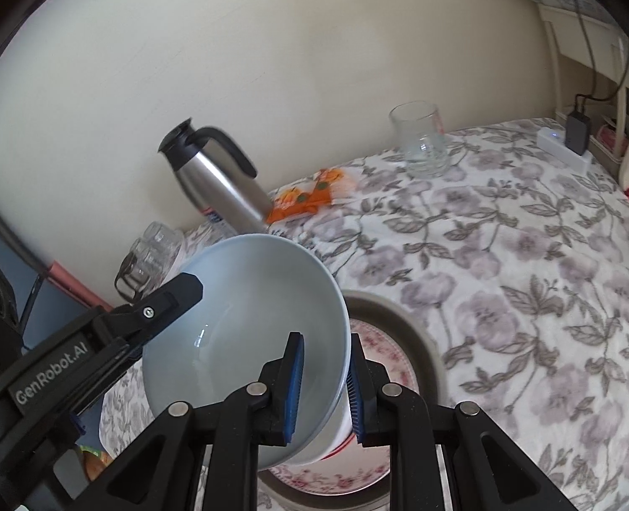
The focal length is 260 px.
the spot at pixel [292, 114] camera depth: 49.1 centimetres
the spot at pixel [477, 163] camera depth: 36.0 centimetres
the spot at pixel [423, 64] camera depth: 37.3 centimetres
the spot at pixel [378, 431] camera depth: 5.9 centimetres
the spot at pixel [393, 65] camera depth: 38.7 centimetres
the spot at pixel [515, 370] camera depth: 18.2 centimetres
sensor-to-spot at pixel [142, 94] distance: 42.0 centimetres
